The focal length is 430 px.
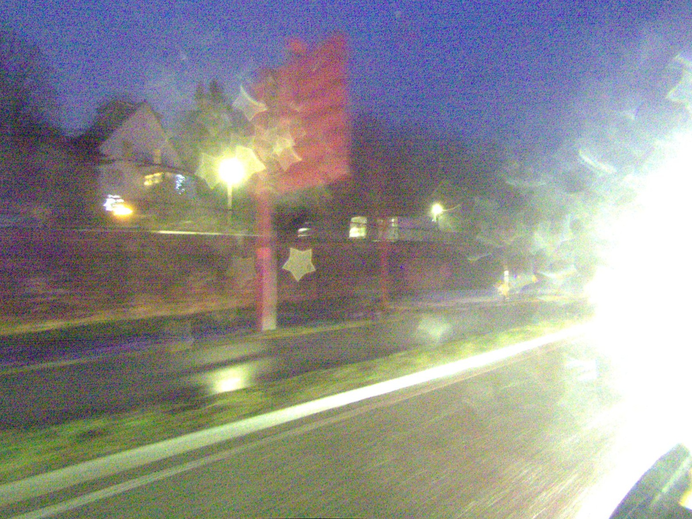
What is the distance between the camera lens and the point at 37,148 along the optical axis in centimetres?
2493

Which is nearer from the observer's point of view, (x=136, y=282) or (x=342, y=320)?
(x=342, y=320)

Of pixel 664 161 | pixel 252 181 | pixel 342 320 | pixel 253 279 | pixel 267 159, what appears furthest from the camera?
pixel 664 161

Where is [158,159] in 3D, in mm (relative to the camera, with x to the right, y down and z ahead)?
(-18309, -9349, 40669)

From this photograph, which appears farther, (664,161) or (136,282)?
(664,161)

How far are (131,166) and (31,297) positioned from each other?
32.3 m

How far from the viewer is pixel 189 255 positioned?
14362 millimetres

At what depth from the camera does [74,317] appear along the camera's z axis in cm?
1091

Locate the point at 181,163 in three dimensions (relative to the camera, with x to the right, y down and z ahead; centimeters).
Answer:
(-1690, -952, 4296)

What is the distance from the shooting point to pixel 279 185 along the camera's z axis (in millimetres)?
8749

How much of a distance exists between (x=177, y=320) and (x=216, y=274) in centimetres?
342

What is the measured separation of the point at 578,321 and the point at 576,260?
3730cm

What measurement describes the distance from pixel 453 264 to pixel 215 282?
25850 millimetres

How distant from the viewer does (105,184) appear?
3661 centimetres

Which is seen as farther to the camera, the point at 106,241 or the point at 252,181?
the point at 106,241

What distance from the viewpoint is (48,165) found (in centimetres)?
2480

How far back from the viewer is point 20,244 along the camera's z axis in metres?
10.0

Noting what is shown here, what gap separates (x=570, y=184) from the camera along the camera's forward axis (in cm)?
5433

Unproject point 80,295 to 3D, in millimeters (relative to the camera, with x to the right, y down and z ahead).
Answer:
(-7156, 938, 11129)

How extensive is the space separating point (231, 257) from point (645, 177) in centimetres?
3885

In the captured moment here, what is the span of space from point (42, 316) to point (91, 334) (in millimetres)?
2005

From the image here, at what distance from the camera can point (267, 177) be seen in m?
8.62

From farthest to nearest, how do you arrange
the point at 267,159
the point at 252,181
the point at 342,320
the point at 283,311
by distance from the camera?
the point at 283,311 > the point at 342,320 > the point at 252,181 > the point at 267,159
